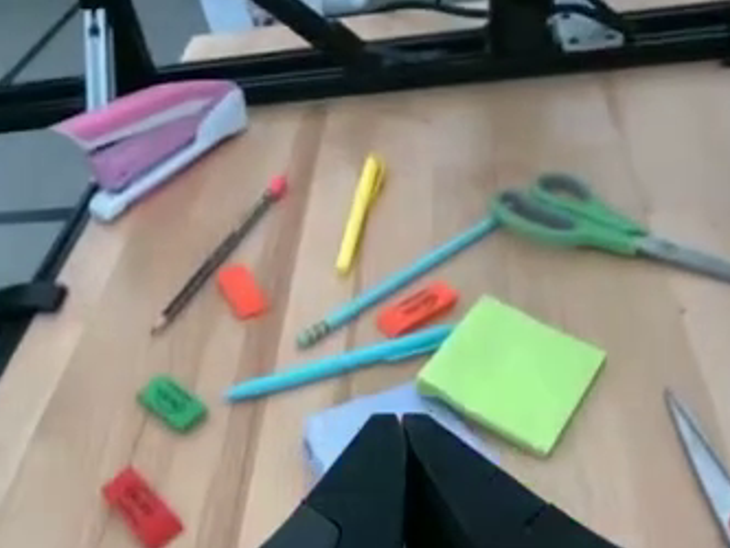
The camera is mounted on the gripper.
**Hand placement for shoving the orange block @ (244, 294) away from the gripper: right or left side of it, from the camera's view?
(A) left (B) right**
(B)

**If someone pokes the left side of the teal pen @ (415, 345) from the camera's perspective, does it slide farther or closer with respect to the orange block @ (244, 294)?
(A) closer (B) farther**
(B)

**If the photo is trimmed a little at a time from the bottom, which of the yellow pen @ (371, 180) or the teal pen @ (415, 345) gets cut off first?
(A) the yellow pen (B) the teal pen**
(B)

